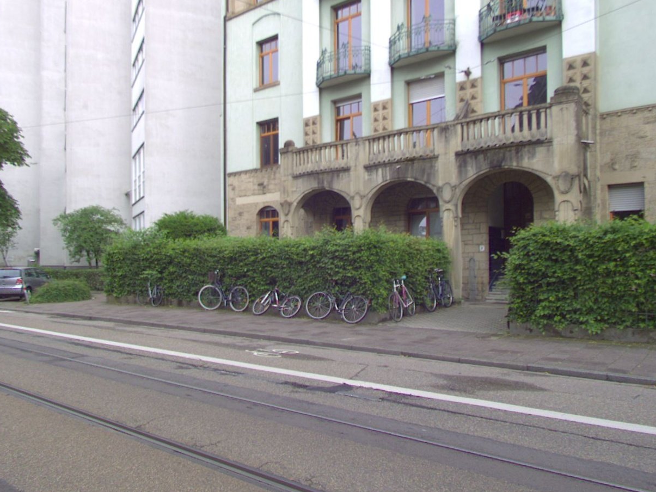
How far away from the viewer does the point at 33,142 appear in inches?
1716

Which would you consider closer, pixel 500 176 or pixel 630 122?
pixel 630 122

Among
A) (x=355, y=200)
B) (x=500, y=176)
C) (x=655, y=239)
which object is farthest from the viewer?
(x=355, y=200)

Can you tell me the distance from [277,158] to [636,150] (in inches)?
494

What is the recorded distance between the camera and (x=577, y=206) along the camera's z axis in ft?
45.5

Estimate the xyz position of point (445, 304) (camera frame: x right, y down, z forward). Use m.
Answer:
(3.15, 1.54, 14.98)

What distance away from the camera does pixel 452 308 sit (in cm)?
1510

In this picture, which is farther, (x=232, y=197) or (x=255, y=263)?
(x=232, y=197)

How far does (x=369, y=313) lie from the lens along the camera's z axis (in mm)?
12595

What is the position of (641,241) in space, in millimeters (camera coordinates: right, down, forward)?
(5189, -64, 9516)

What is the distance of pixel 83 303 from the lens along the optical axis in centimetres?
2041

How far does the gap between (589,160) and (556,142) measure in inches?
59.1

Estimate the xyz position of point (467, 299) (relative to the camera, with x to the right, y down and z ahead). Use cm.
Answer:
(421, 158, 1691)

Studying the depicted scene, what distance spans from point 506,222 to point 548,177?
156 inches

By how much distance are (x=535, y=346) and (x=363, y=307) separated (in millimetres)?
4280

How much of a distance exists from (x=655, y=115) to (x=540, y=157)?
314 cm

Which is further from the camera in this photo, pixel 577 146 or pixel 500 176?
pixel 500 176

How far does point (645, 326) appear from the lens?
9543 mm

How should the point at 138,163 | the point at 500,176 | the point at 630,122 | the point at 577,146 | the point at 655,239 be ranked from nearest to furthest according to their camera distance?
the point at 655,239 → the point at 577,146 → the point at 630,122 → the point at 500,176 → the point at 138,163

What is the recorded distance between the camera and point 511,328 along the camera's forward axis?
37.2 feet

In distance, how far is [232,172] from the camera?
24.1 metres

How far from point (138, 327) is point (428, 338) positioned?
7.31 meters

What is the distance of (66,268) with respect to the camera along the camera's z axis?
108ft
